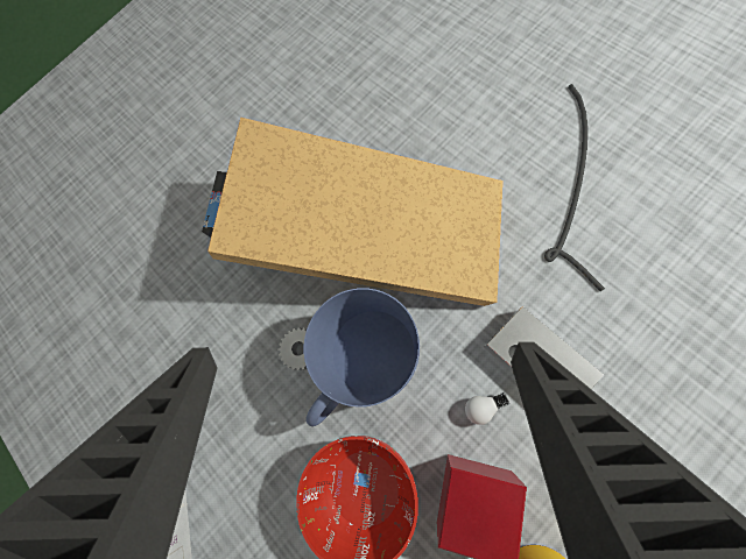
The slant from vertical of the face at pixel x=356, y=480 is 90°.
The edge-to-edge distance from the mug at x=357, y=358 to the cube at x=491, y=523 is 7 cm.
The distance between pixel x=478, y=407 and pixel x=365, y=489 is 13 cm.
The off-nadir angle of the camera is 17°.
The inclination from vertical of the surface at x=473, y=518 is 90°.
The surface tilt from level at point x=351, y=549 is 66°.
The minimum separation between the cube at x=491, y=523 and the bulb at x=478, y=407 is 3 cm.
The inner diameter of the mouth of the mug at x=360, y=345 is 9 cm.
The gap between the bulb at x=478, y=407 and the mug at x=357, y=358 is 6 cm.
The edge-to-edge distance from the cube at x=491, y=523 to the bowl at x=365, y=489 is 2 cm.
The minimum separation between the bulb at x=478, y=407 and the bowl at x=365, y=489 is 7 cm.
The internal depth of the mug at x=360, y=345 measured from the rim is 7 cm.
